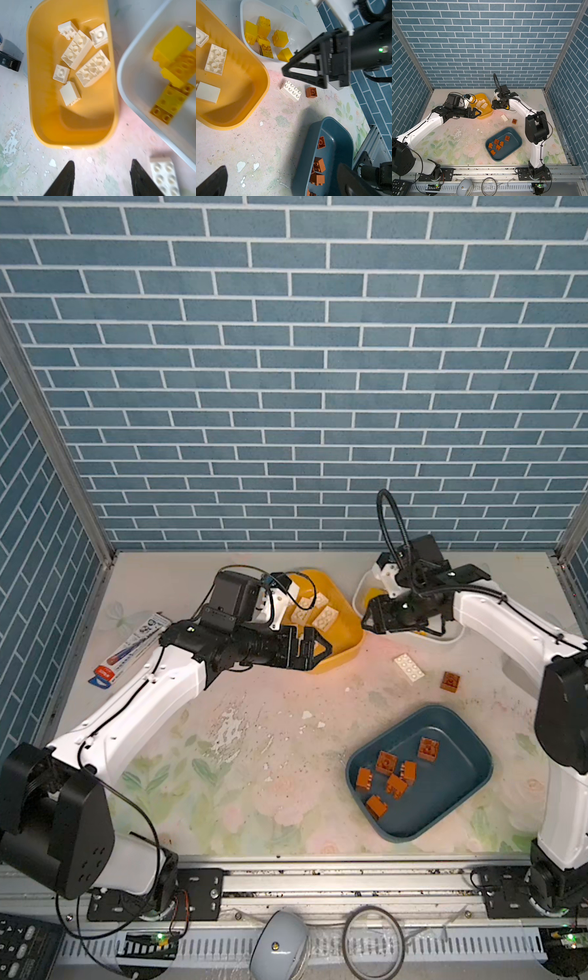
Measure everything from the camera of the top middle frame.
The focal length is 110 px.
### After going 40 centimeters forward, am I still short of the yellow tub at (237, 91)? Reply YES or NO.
NO.

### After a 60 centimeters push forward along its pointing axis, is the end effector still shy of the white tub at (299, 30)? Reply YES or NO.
NO.

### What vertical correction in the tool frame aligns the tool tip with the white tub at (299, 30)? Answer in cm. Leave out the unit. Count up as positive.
+12.2

